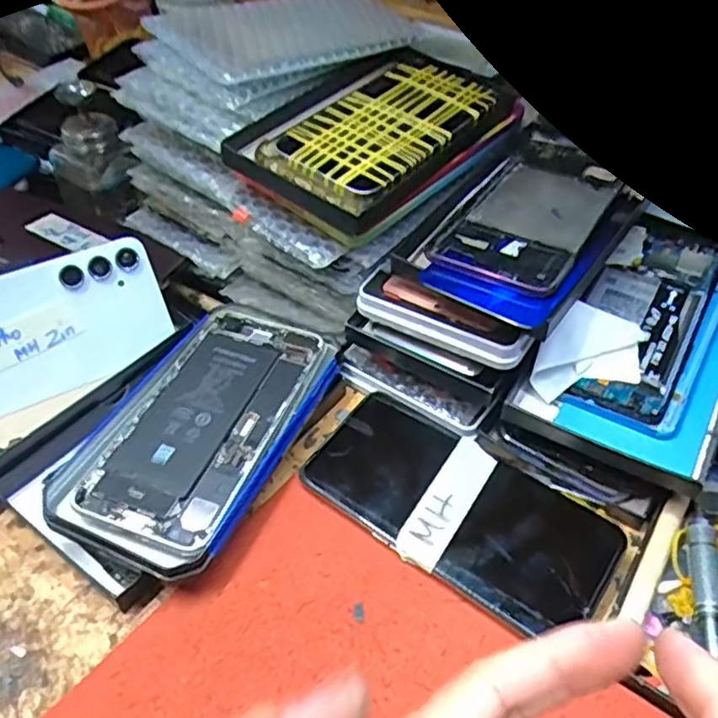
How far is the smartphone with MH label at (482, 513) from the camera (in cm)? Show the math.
Edge pixels: (329, 437), (600, 599)
Actual size ≈ 16.4 cm
Size in the image = √((600 - 329)² + (599 - 437)²) = 316 px
Focal length ≈ 650 px
Depth = focal length · actual size / size in the image = 650 · 16.4 / 316 = 33.7 cm
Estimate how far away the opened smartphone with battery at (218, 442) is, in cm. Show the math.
Edge pixels: (285, 326), (129, 529)
Actual size ≈ 14.3 cm
Size in the image = √((285 - 129)² + (529 - 326)²) = 256 px
Depth = focal length · actual size / size in the image = 650 · 14.3 / 256 = 36.3 cm
